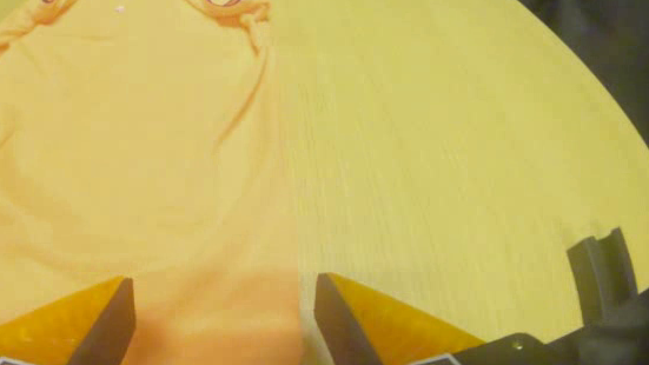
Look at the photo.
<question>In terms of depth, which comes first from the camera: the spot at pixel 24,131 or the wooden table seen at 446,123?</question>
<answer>The spot at pixel 24,131.</answer>
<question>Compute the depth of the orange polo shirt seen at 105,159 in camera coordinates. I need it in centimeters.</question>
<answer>22.1 cm.</answer>
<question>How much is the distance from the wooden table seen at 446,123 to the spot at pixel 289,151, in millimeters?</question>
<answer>138 mm.</answer>
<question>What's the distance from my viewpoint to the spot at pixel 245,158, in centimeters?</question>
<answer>24.4 cm.</answer>
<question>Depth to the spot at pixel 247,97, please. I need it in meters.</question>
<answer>0.277 m.</answer>
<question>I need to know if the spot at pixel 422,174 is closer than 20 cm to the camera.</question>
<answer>No.</answer>
